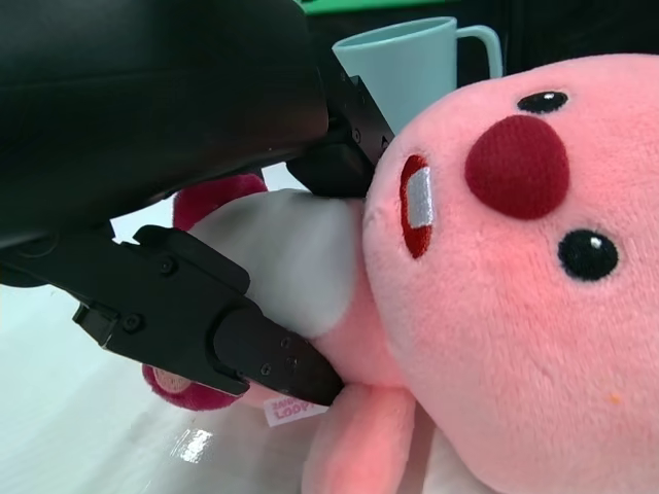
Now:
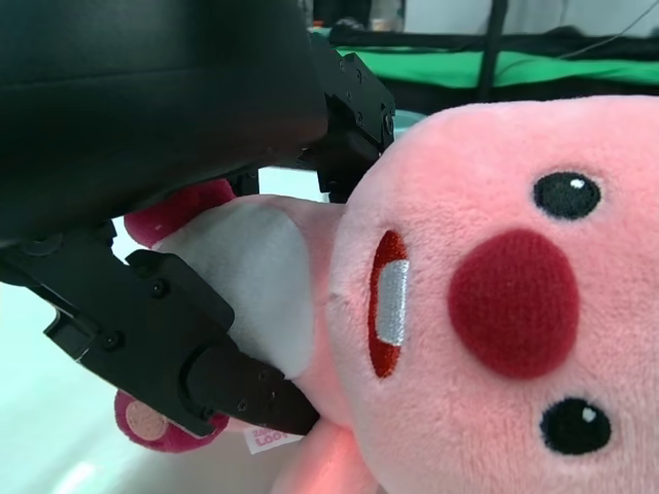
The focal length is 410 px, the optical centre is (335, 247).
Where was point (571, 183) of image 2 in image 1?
moved
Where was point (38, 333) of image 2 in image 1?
hidden
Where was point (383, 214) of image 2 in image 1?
moved
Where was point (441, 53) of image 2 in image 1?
out of view
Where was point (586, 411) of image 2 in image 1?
moved
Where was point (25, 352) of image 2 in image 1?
hidden
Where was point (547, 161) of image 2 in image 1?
moved
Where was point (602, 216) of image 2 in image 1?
moved
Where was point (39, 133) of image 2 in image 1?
on the gripper
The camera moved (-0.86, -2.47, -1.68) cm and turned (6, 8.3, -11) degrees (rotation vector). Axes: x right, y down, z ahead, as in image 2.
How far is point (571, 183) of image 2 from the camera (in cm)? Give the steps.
Same point in image 1: it moved, so can't triangulate
Estimated depth ≈ 6.8 cm
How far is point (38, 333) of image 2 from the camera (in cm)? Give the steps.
Same point in image 1: hidden, so can't triangulate
Estimated depth ≈ 22.5 cm
